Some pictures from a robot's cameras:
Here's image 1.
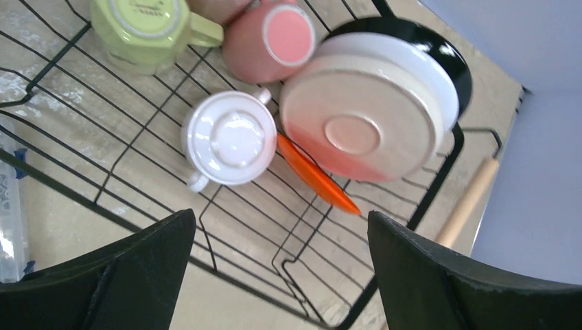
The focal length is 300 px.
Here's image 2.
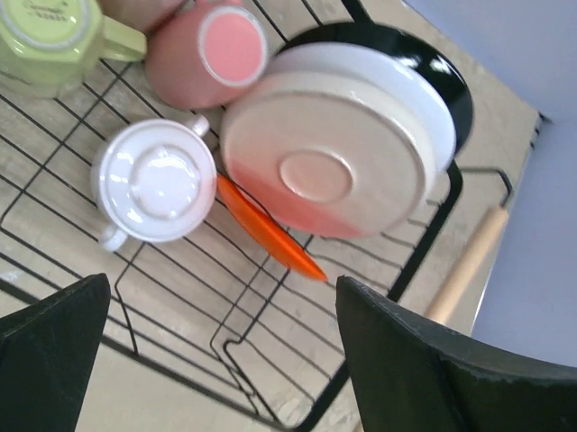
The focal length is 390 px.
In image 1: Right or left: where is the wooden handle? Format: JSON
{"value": "right"}

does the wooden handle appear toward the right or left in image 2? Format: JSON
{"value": "right"}

